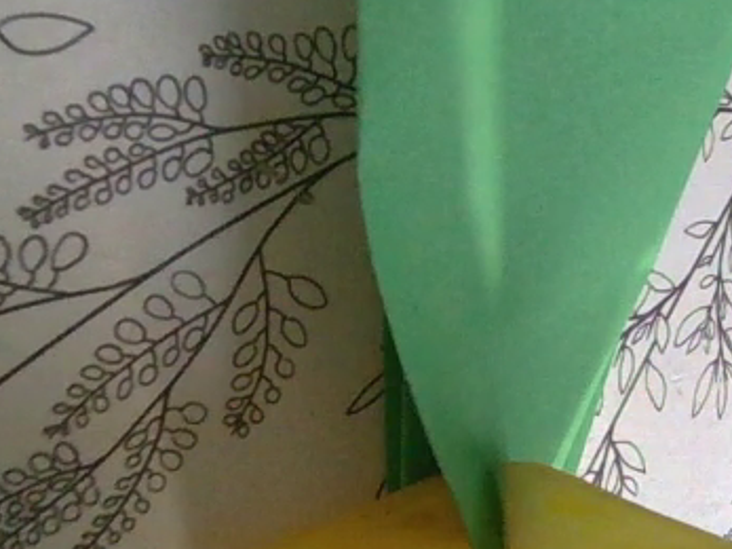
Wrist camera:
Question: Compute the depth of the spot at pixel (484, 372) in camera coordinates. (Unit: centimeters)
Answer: 9 centimeters.

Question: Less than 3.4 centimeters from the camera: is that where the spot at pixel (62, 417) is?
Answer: no

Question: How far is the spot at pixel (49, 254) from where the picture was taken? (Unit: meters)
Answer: Roughly 0.07 meters.

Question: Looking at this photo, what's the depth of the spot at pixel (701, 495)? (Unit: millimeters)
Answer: 117 millimeters from the camera.

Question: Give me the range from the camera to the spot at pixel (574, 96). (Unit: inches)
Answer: It's 3 inches away.

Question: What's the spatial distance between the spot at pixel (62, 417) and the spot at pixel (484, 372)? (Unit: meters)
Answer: Best guess: 0.04 meters.

